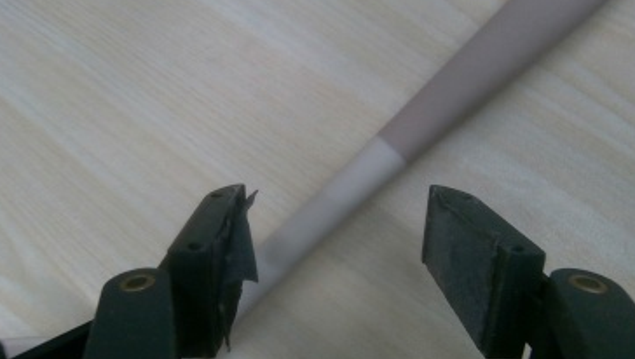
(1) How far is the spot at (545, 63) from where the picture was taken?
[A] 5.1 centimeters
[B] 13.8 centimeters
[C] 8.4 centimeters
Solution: B
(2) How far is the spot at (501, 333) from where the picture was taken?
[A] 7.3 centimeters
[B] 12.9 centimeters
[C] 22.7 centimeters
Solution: A
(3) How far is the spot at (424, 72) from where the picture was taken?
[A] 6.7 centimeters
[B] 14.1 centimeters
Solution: B
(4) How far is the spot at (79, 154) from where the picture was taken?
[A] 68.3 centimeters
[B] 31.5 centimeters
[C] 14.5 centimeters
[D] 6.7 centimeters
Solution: C
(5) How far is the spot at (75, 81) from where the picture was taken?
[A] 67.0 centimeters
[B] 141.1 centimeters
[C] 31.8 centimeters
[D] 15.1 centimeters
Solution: D
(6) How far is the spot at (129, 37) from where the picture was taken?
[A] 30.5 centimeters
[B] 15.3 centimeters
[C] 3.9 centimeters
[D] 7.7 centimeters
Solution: B
